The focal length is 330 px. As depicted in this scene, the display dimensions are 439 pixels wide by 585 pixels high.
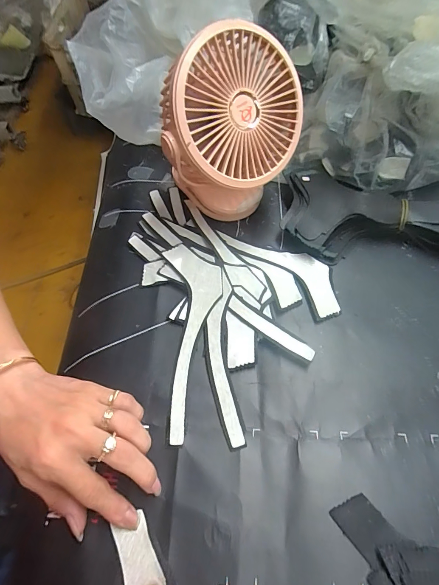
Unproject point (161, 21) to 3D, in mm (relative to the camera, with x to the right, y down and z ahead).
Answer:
(-66, -309, 377)

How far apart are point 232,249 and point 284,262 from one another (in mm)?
57

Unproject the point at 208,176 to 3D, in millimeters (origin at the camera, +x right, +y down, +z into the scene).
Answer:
(-10, -104, 298)

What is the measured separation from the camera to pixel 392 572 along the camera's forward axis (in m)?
0.22

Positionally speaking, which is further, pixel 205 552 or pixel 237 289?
pixel 237 289

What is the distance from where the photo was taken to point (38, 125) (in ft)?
5.26

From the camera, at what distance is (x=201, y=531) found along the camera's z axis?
9.37 inches

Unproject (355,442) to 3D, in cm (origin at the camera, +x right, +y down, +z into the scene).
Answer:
(10.9, 12.0, 26.5)

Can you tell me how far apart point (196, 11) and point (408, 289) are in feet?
1.23

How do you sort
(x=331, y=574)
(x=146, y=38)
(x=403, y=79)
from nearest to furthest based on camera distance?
(x=331, y=574) < (x=403, y=79) < (x=146, y=38)

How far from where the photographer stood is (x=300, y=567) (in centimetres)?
22.7

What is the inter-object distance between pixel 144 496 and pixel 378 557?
0.17 metres

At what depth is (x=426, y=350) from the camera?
0.30m

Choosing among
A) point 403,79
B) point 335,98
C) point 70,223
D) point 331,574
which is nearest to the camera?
point 331,574

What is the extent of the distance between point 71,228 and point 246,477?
1.31 m

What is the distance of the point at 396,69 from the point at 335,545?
1.259 ft

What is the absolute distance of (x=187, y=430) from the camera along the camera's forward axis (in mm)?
272

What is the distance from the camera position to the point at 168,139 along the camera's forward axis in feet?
0.91

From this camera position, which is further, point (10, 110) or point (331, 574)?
point (10, 110)

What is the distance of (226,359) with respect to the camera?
292 millimetres

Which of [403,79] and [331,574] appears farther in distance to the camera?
[403,79]

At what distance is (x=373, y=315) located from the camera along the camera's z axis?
0.32 metres

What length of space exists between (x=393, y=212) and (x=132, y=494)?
0.35 m
